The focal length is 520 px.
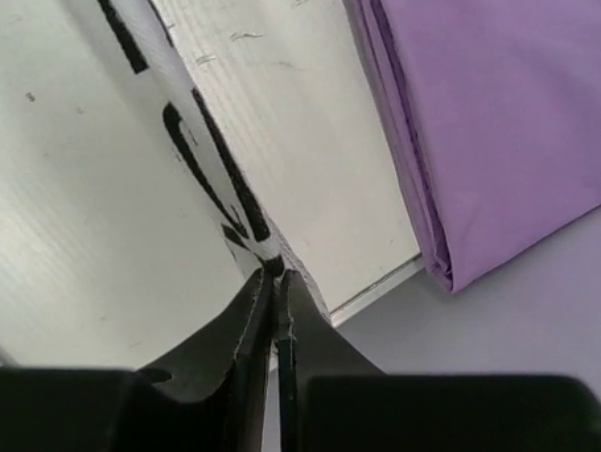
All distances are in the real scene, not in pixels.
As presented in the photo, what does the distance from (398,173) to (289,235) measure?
0.075 m

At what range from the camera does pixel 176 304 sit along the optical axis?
29.3 cm

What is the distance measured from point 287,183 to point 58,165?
0.390 feet

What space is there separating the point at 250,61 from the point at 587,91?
7.71 inches

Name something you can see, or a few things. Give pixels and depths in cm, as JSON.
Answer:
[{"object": "lilac cloth", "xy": [536, 60], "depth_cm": 28.5}]

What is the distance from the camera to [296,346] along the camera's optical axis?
8.9 cm

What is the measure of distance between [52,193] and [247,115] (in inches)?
4.21

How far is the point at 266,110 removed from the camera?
279 millimetres

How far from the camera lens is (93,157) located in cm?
25.9

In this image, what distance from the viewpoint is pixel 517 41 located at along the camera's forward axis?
0.278m

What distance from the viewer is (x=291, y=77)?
0.277 meters

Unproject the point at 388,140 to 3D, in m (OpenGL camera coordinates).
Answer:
(0.052, 0.050, -0.303)

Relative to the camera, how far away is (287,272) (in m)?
0.140

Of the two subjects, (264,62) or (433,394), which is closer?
(433,394)

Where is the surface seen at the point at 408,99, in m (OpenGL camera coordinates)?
(0.058, 0.067, -0.276)

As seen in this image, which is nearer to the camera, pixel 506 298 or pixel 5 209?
pixel 5 209

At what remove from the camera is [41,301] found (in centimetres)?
27.1

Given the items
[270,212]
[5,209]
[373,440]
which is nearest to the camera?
[373,440]
